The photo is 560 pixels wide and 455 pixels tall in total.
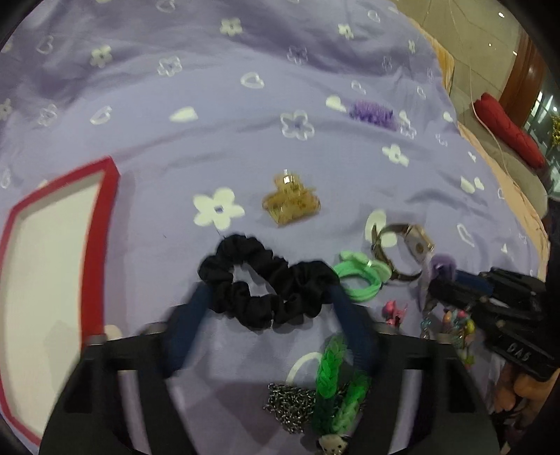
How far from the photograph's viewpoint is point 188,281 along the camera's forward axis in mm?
141

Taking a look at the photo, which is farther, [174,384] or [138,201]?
[138,201]

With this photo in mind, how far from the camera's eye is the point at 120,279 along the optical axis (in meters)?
0.133

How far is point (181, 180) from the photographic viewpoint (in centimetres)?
18.6

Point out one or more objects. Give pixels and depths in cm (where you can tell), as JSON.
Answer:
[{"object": "metal chain", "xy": [287, 406]}, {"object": "black scrunchie", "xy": [266, 284], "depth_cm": 14.6}, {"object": "purple flower clip", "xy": [375, 113], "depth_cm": 26.5}, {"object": "green braided band", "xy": [333, 382]}, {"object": "mint green hair tie", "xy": [361, 280]}]

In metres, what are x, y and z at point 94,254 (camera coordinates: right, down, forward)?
(-0.134, 0.019, 0.124)

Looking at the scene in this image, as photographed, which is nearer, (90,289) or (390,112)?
(90,289)

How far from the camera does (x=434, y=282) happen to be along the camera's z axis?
0.388 feet

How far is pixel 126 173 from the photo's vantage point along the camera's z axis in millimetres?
187

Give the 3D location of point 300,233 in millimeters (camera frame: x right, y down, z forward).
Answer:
(23, 3, 170)

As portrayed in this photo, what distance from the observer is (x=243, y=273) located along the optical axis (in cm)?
14.9

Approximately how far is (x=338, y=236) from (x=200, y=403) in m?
0.161

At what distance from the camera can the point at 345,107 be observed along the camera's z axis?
307 mm

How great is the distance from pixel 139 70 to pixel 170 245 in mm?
330

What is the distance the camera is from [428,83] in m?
0.411

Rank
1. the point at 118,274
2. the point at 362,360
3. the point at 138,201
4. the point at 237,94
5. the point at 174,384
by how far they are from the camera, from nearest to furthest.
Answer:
the point at 362,360 → the point at 174,384 → the point at 118,274 → the point at 138,201 → the point at 237,94

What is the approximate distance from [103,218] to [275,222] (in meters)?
0.152

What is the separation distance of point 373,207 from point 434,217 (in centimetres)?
9.0
